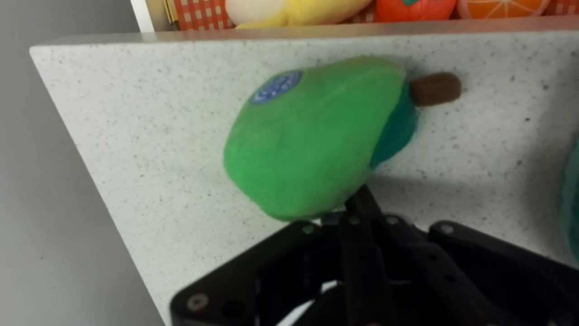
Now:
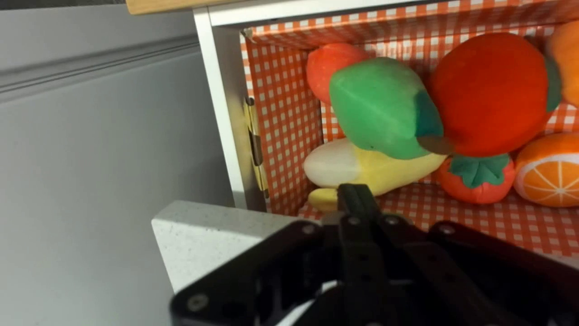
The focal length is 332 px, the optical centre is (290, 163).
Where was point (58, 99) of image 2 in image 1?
out of view
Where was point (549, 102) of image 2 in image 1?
out of view
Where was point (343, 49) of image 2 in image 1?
out of view
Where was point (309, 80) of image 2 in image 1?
out of view
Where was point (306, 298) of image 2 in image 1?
on the gripper
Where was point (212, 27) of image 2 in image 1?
out of view
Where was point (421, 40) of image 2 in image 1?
out of view
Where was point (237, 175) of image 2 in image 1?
[144, 11]
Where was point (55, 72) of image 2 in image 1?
out of view
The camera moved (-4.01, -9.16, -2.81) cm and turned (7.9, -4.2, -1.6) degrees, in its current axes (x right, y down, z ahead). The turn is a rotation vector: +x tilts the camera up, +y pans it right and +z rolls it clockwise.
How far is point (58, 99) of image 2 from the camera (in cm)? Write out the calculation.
In image 1: out of view, so can't triangulate
Depth ~ 26.0 cm
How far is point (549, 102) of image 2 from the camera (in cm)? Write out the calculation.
In image 1: out of view, so can't triangulate
Depth ~ 19.4 cm
